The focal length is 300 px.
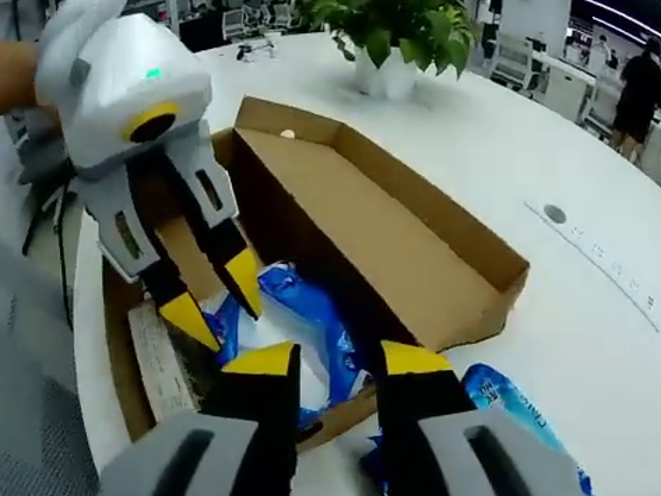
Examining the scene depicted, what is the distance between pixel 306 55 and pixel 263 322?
3.499ft

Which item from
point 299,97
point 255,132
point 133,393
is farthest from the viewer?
point 299,97

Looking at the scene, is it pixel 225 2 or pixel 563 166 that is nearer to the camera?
pixel 563 166

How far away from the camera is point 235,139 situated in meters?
0.293

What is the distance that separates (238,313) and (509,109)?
2.570 feet

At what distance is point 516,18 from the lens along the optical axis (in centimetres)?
312.1

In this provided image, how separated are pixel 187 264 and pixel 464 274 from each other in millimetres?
262

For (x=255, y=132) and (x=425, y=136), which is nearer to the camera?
(x=255, y=132)

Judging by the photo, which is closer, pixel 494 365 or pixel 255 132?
pixel 494 365

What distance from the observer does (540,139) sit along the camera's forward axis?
501 millimetres

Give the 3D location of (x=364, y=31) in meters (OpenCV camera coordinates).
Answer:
(0.064, -0.413, 0.452)

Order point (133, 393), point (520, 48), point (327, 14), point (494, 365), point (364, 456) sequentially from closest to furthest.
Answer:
point (133, 393) → point (364, 456) → point (494, 365) → point (327, 14) → point (520, 48)

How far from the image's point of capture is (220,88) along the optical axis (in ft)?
2.205

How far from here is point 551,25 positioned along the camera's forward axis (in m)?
2.734

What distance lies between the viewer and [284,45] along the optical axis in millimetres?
1128

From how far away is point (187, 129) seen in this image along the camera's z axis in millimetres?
146

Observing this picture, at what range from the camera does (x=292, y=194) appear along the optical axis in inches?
8.47

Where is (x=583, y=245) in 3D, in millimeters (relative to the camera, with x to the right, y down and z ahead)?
(343, 8, 292)

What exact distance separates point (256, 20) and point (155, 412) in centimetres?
635.6

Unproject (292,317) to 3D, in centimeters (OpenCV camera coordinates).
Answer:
(-2.6, 4.8, 19.6)

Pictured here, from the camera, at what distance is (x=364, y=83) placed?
23.48 inches

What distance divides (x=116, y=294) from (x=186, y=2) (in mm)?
6867

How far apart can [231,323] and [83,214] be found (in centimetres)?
34.7
